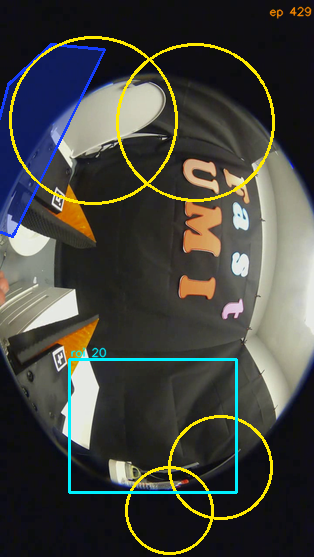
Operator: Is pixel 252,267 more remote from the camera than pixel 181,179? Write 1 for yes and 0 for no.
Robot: 1
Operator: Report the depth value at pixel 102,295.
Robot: 105.3 cm.
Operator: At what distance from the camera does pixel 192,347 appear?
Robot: 113.8 cm.
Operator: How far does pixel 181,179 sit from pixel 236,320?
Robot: 135.4 cm.
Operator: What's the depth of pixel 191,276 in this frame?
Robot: 100.8 cm.
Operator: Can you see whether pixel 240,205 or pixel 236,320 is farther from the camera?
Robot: Pixel 236,320.
